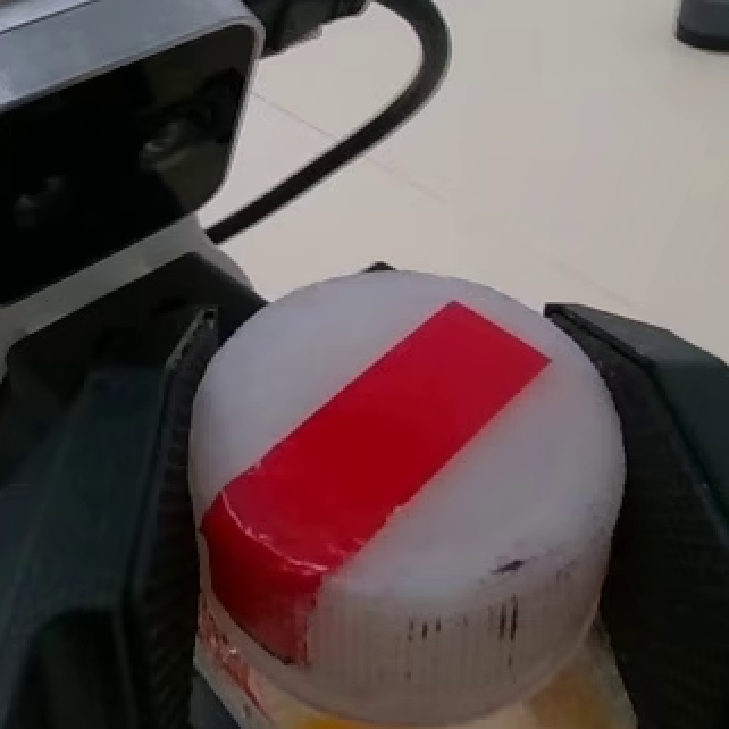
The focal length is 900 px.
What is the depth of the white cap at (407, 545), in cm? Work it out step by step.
True size: about 3.9 cm
Edges: (407, 273), (407, 725)
Size in the image = 725 - 273 = 452 px
Distance = focal length * true size / size in the image = 900 * 3.9 / 452 = 7.8 cm
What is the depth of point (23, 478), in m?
0.069
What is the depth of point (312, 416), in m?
0.078
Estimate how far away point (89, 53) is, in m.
0.101
